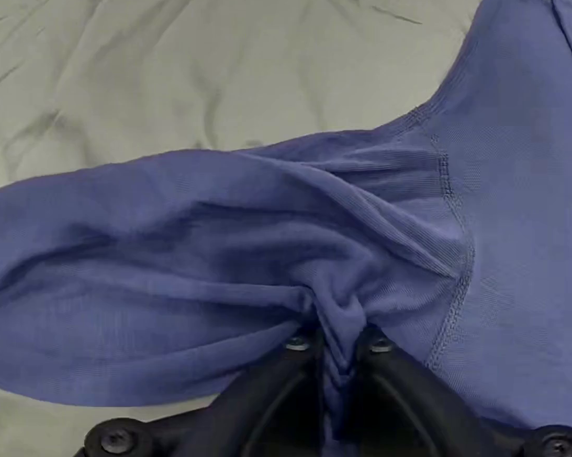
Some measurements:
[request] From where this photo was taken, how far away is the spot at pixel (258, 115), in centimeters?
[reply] 11.4 centimeters.
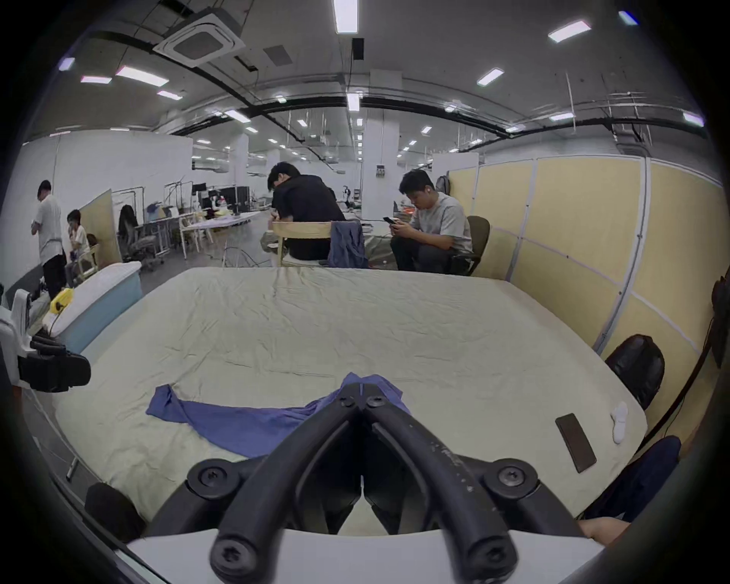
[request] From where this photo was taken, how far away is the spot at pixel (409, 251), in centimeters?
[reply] 165.1 centimeters.
